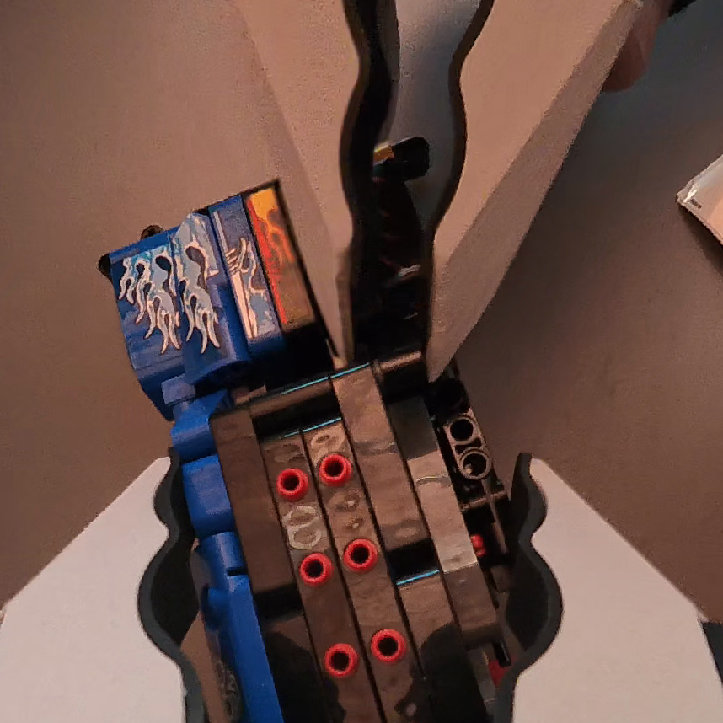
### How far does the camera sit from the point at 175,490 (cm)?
11.9 cm

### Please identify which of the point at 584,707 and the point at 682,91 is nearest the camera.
the point at 584,707

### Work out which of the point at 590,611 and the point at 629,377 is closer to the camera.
the point at 590,611

